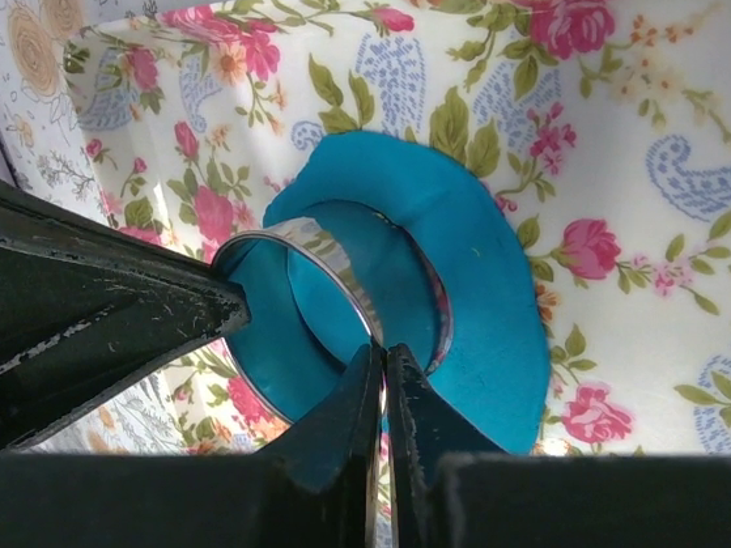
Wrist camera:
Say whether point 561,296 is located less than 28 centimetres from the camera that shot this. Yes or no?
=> yes
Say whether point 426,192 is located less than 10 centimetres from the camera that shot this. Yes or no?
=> no
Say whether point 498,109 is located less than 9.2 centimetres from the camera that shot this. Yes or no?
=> no
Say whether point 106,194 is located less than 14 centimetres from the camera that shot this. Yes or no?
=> no
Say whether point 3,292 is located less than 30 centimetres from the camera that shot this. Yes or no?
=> yes
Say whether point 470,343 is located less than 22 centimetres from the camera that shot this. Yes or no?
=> yes
